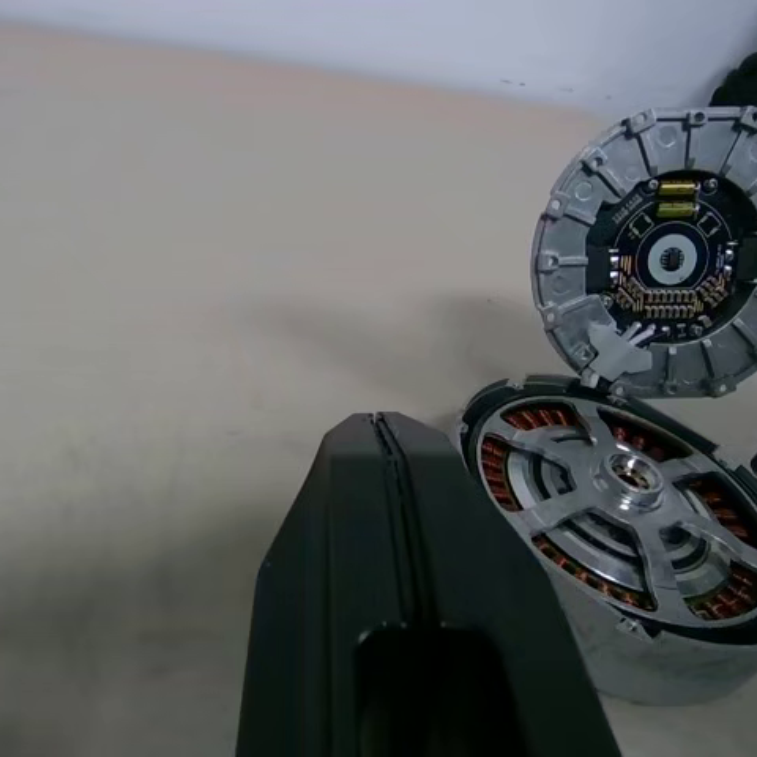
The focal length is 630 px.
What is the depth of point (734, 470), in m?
0.18
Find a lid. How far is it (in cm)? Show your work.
Position in the image: (682, 253)
Endpoints: (679, 111), (679, 395)
Apparent size = 395 - 111 = 284 px
True size: about 8.5 cm
Depth = focal length * true size / apparent size = 630 * 8.5 / 284 = 18.9 cm
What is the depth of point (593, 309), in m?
0.19
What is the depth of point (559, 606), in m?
0.06
